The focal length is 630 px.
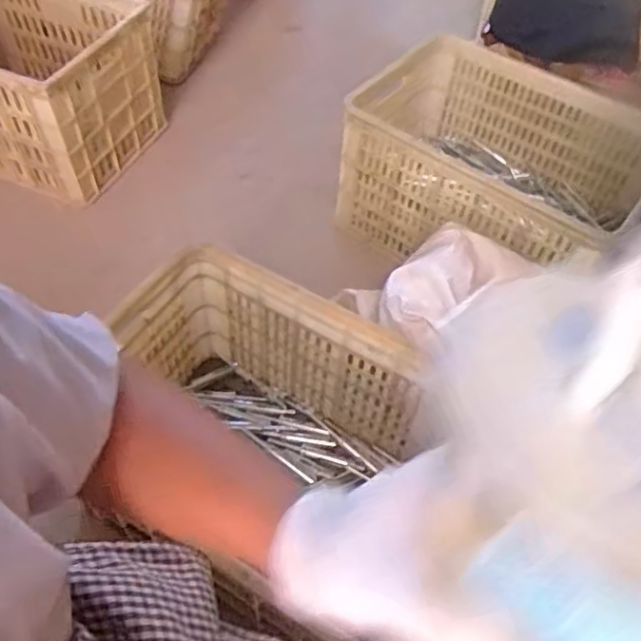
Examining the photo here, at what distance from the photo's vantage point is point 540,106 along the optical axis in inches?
50.39

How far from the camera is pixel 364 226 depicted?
1.29 meters

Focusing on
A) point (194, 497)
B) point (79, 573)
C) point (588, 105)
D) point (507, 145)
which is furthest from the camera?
point (507, 145)

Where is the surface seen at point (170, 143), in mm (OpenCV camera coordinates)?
(-406, -482, 1662)

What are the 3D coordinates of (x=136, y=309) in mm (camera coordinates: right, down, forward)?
(-262, -16, 877)

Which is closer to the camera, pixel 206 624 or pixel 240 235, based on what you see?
pixel 206 624

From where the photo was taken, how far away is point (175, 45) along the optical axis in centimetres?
156.4

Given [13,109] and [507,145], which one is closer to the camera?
[13,109]

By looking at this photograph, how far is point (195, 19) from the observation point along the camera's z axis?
153.7 cm

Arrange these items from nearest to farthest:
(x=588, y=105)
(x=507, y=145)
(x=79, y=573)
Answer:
(x=79, y=573)
(x=588, y=105)
(x=507, y=145)

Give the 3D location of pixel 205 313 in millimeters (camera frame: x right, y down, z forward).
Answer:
(-192, -13, 1038)

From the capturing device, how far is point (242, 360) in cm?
109.6

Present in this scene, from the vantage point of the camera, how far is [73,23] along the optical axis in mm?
1499

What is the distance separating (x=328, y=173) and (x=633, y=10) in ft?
2.36

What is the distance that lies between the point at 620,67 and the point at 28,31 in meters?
1.45

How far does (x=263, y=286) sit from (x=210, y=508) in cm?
58.8

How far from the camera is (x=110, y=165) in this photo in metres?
1.42

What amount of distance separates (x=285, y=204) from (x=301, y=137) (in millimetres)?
233

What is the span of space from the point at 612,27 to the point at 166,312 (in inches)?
42.28

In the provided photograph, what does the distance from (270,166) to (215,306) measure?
0.75 meters

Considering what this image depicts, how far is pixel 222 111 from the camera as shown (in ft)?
5.45

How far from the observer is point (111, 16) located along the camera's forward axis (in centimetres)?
143.6

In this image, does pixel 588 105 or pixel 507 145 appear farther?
pixel 507 145
